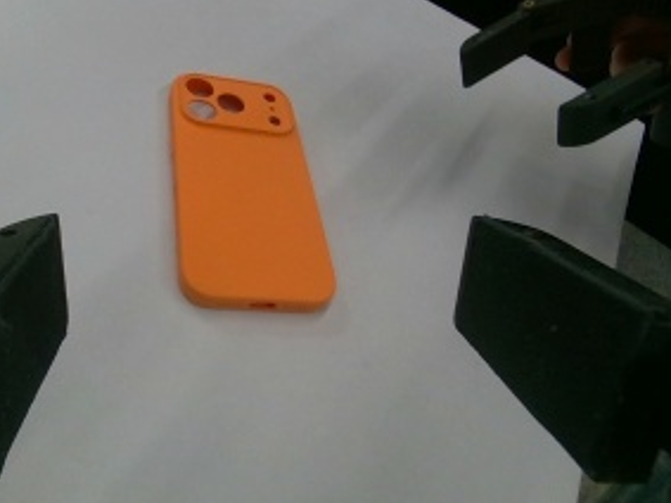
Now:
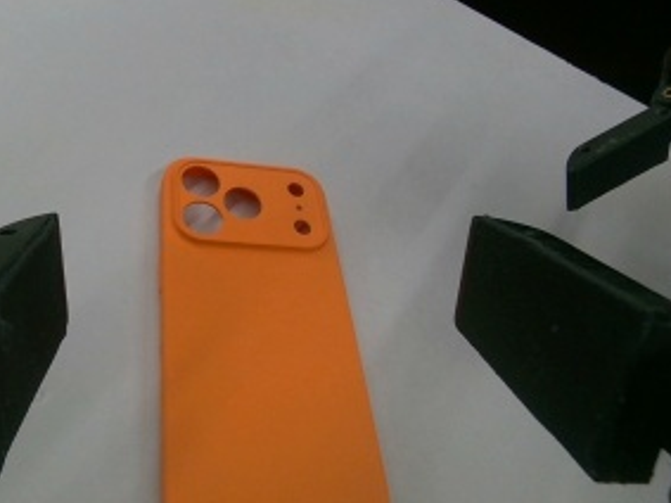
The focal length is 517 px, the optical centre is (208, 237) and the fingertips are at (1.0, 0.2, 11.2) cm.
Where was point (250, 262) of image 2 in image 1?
[237, 139]
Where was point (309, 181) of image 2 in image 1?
[279, 93]
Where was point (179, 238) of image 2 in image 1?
[185, 121]
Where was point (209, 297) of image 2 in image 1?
[209, 158]
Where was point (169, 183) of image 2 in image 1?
[177, 87]
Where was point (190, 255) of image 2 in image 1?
[194, 132]
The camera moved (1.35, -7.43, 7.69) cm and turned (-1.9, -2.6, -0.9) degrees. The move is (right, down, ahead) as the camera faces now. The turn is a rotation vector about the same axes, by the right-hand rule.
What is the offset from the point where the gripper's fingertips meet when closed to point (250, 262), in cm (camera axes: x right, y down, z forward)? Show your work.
Same point in image 1: (237, 139)
Lens distortion: small
With the camera's turn undone = (237, 139) rotated by (1.9, 2.6, 0.9) degrees = (263, 121)
Shift in y = 121 − 262 = -141 px
Pixels from centre = 121 − 237 = -116 px
Depth = (focal length × move down − pixels from centre × move ahead) ÷ shift = (517 × (-7.43) − (-116) × 7.69) ÷ (-141) = (-3841.31 − (-892.04)) ÷ (-141) = -2949.27 ÷ (-141) = 20.9 cm
Right of the camera = (x − centre x) × depth ÷ focal length = (250 − 208) × 20.9 ÷ 517 = 1.7 cm
Down from the camera = (y − centre y) × depth ÷ focal length = (262 − 237) × 20.9 ÷ 517 = 1.0 cm
From the fingertips = (right, down, depth) − fingertips = (1.7, 1.0, 20.9) − (1.0, 0.2, 11.2) = (0.7, 0.8, 9.7) cm
Is that point where the fingertips would close? no
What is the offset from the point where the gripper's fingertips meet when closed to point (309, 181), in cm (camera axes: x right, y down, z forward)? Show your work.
Same point in image 1: (279, 93)
Lens distortion: small
With the camera's turn undone = (279, 93) rotated by (1.9, 2.6, 0.9) degrees = (306, 75)
Shift in y = 75 − 181 = -106 px
Pixels from centre = 75 − 237 = -162 px
Depth = (focal length × move down − pixels from centre × move ahead) ÷ shift = (517 × (-7.43) − (-162) × 7.69) ÷ (-106) = (-3841.31 − (-1245.78)) ÷ (-106) = -2595.53 ÷ (-106) = 24.5 cm
Right of the camera = (x − centre x) × depth ÷ focal length = (309 − 208) × 24.5 ÷ 517 = 4.8 cm
Down from the camera = (y − centre y) × depth ÷ focal length = (181 − 237) × 24.5 ÷ 517 = -2.7 cm
From the fingertips = (right, down, depth) − fingertips = (4.8, -2.7, 24.5) − (1.0, 0.2, 11.2) = (3.8, -2.9, 13.3) cm
Is that point where the fingertips would close? no
